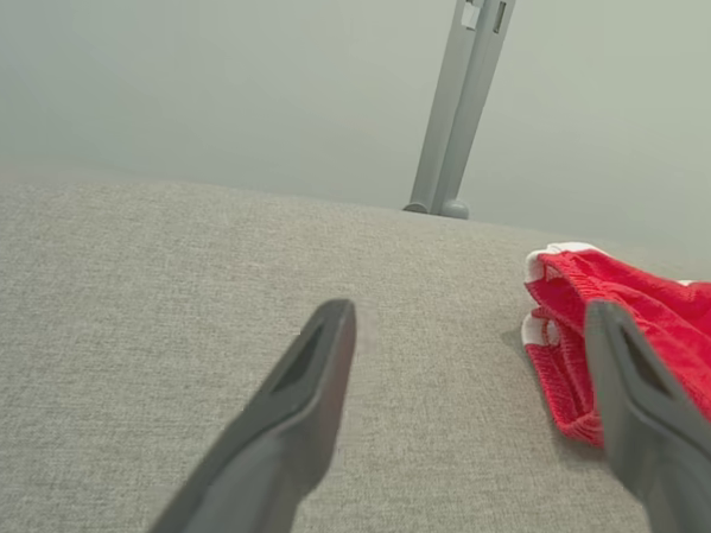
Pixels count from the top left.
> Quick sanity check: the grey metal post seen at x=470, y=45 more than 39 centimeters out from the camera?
Yep
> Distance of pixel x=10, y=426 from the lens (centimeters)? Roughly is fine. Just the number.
23
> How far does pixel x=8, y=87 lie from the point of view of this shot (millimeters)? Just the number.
681
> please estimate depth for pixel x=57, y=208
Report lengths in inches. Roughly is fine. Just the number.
14
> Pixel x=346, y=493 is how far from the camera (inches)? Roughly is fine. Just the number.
9
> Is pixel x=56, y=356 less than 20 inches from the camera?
Yep
